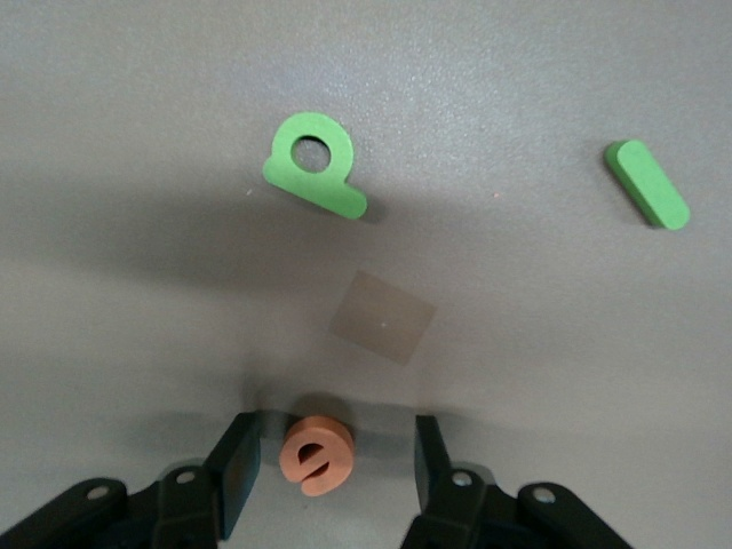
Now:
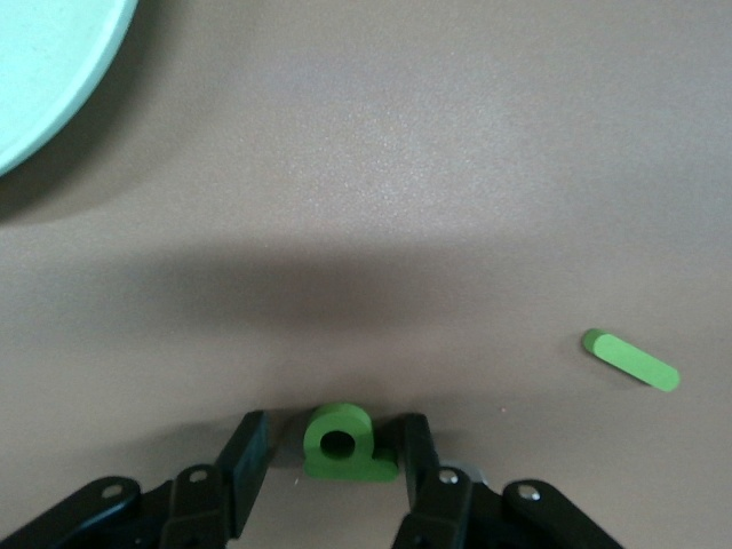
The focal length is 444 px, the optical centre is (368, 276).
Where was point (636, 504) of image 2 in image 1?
[584, 348]
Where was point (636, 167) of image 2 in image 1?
out of view
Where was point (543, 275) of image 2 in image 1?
[597, 58]
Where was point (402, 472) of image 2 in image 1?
[365, 223]
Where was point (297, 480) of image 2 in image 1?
[251, 191]
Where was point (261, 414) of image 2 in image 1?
on the gripper
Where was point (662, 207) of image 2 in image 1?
out of view
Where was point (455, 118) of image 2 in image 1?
out of view
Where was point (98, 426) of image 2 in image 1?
[43, 39]
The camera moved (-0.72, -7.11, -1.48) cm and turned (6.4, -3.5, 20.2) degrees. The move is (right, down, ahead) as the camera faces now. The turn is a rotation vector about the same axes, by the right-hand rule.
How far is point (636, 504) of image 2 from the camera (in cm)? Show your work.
Same point in image 1: (584, 348)
Lens distortion: small
Corrected for the turn = (584, 348) rotated by (-6.4, 3.5, -20.2) degrees = (643, 314)
Disparity in y = 314 − 504 = -190 px
Pixels from centre = 314 − 276 = 38 px
Depth = (focal length × move down − pixels from centre × move ahead) / disparity = (444 × (-7.11) − 38 × (-1.48)) / (-190) = (-3156.84 − (-56.24)) / (-190) = -3100.6 / (-190) = 16.3 cm
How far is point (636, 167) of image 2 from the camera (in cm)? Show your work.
Same point in image 1: out of view, so can't triangulate
Depth by eye ≈ 14.6 cm
